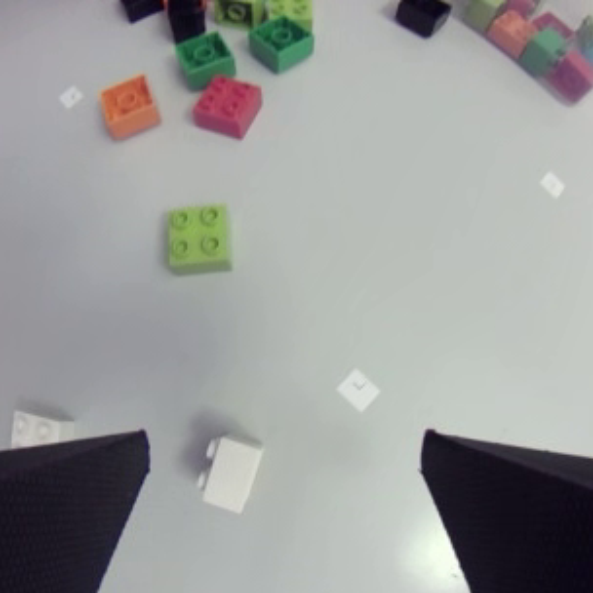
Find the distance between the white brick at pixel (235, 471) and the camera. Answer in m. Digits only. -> 0.194
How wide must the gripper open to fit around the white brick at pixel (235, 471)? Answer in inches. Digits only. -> 0.9
